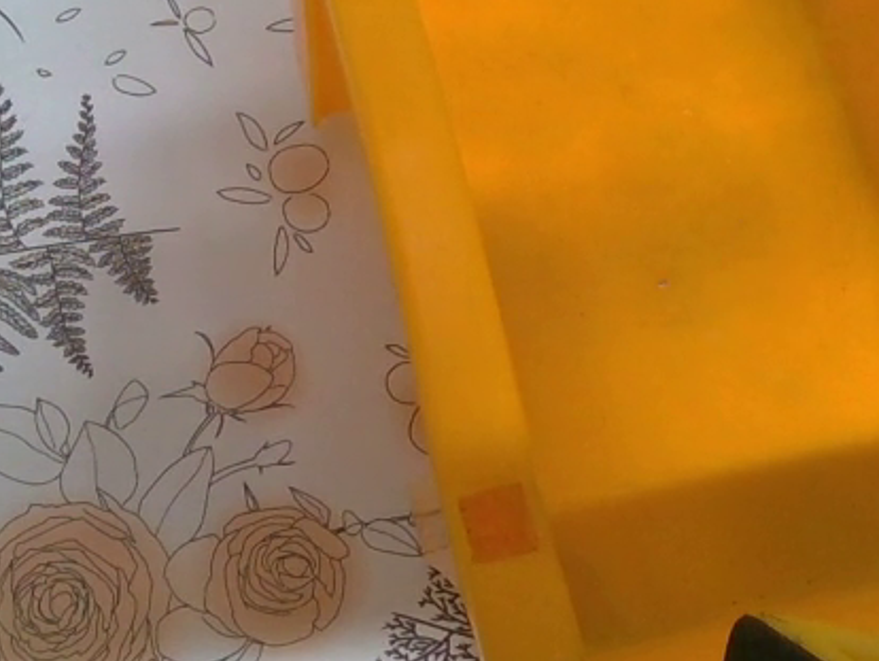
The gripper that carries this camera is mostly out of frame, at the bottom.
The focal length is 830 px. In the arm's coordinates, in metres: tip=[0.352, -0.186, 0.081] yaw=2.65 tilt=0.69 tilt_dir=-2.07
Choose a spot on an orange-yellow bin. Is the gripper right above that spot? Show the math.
Orange-yellow bin: at (678, 94)
Where the gripper would land: (352, 618)
Error right in the image: about 0.071 m
Error up in the image: about 0.105 m
Image right, in the arm's axes = (cos(yaw), sin(yaw)) = (cos(2.65), sin(2.65)) = (-0.882, 0.472)
Image up, in the arm's axes = (-sin(yaw), cos(yaw)) = (-0.472, -0.882)
Move = error right * image right + error up * image up = 0.071 * (-0.882, 0.472) + 0.105 * (-0.472, -0.882) = (-0.112, -0.059) m
Goal = tip + move = (0.352, -0.186) + (-0.112, -0.059) = (0.240, -0.245) m
Length of the move = sqrt((-0.112)^2 + (-0.059)^2) = 0.127 m
Lined up (within 0.02 m)? 0.127 >= 0.02, so no
